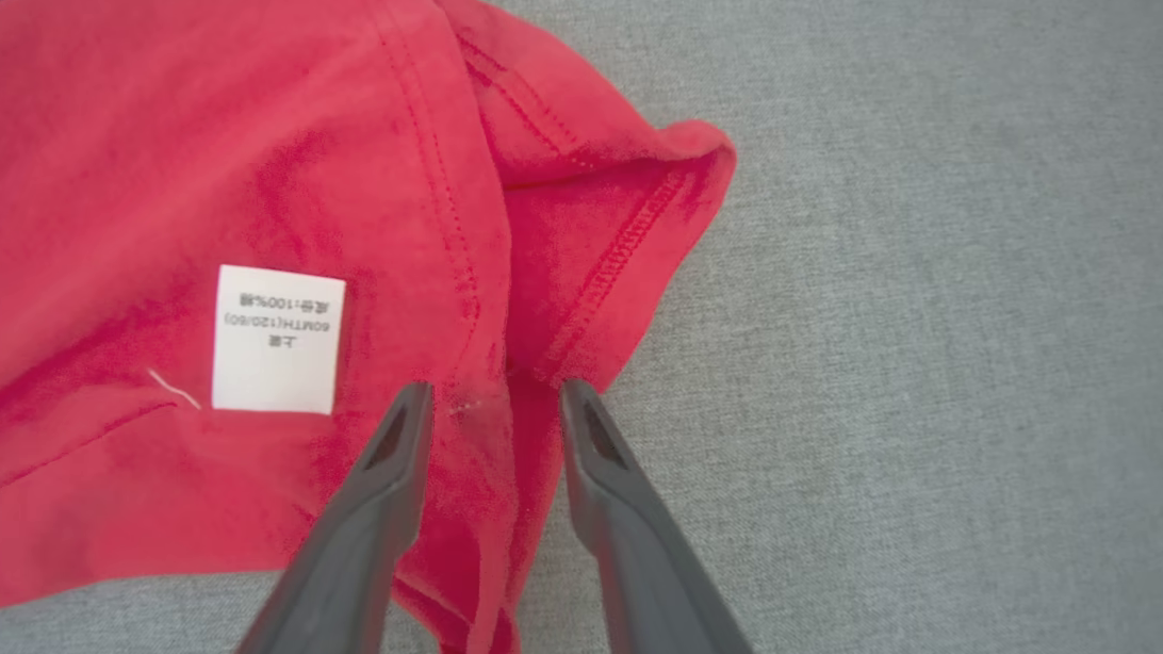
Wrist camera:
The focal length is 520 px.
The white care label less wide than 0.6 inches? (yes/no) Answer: no
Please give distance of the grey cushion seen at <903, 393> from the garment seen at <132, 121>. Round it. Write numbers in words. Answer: nine inches
